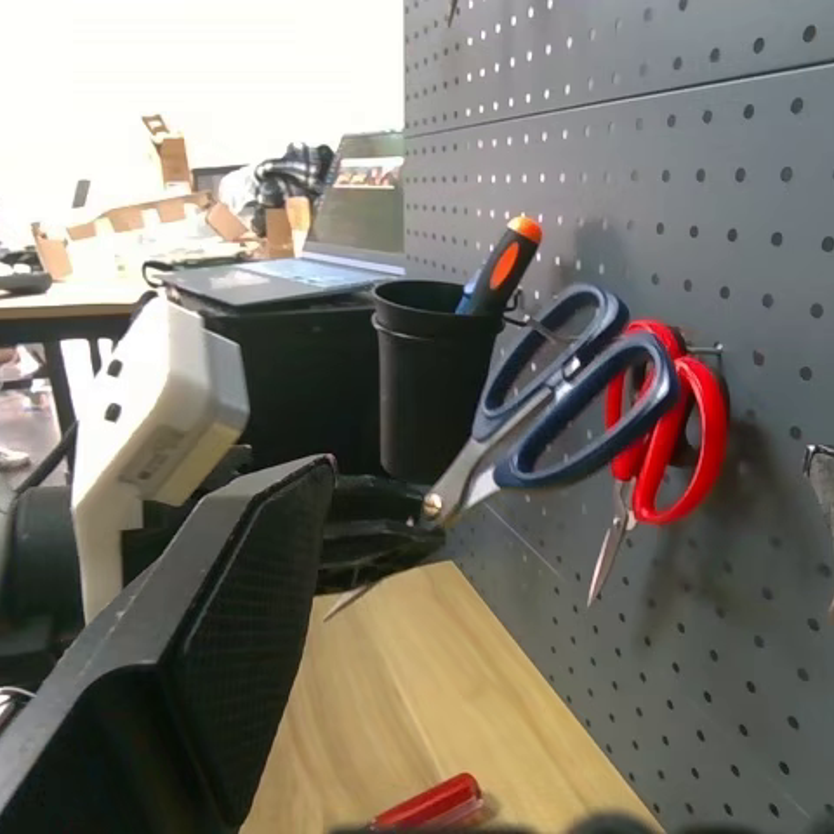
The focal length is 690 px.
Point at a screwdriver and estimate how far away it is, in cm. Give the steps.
Pixel: (492, 285)
Edges: (476, 313), (529, 217)
Apparent span = sqrt((529 - 476)**2 + (313 - 217)**2) = 110 px
Physical span ~ 6.1 cm
Depth = focal length * physical span / apparent span = 690 * 6.1 / 110 = 38.3 cm
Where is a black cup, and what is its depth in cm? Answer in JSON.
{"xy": [435, 351], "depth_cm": 38.9}
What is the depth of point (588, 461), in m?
0.226
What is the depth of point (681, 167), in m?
0.293
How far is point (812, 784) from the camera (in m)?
0.272
